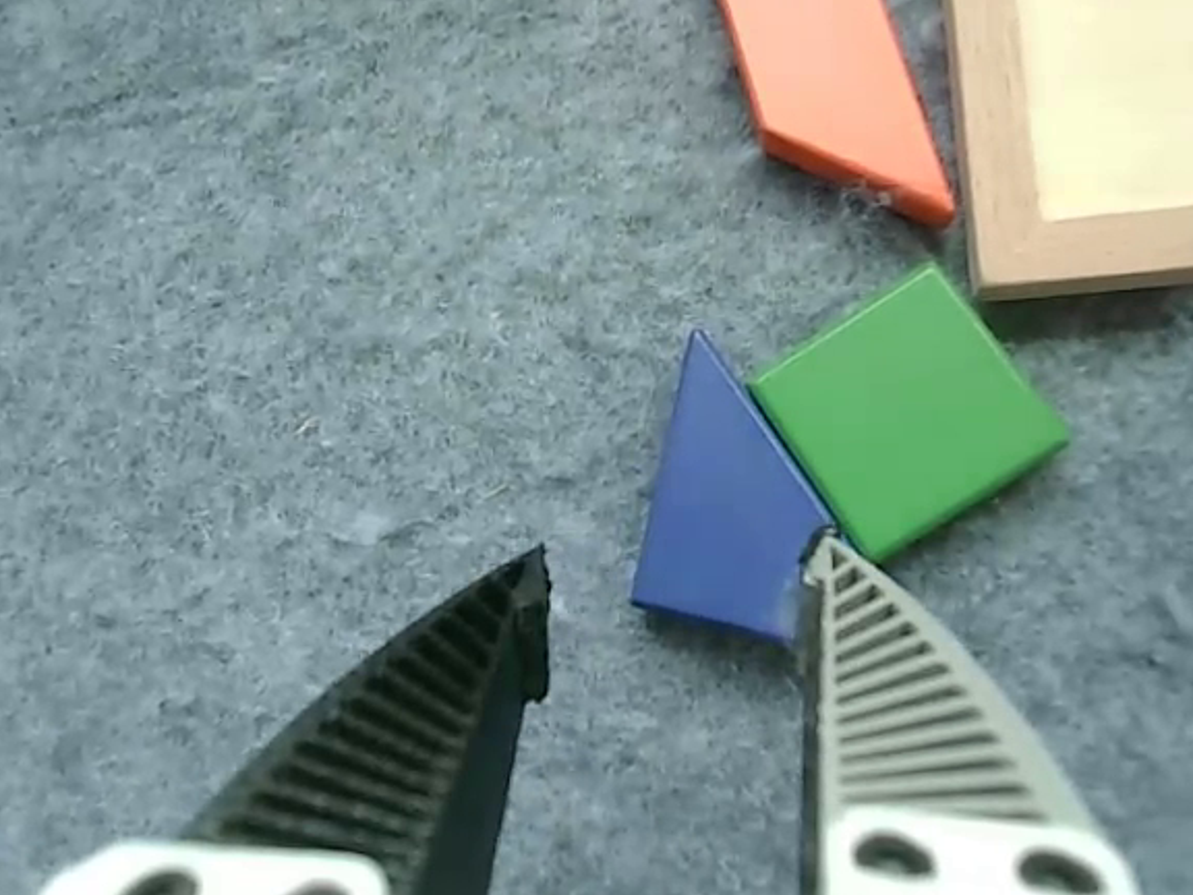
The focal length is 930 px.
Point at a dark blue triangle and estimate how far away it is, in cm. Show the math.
Location: (723, 500)
Edge pixels: (659, 468), (825, 507)
Apparent size = √((825 - 659)² + (507 - 468)²) = 171 px
Actual size ≈ 2.6 cm
Distance = focal length × actual size / apparent size = 930 × 2.6 / 171 = 14.1 cm
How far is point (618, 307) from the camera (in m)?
0.168
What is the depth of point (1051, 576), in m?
0.143
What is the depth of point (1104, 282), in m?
0.140
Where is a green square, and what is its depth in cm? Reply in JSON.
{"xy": [910, 411], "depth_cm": 14.3}
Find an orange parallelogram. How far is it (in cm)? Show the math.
Location: (825, 67)
Edge pixels: (750, 109), (902, 56)
Apparent size = √((902 - 750)² + (109 - 56)²) = 161 px
Actual size ≈ 2.6 cm
Distance = focal length × actual size / apparent size = 930 × 2.6 / 161 = 15.0 cm
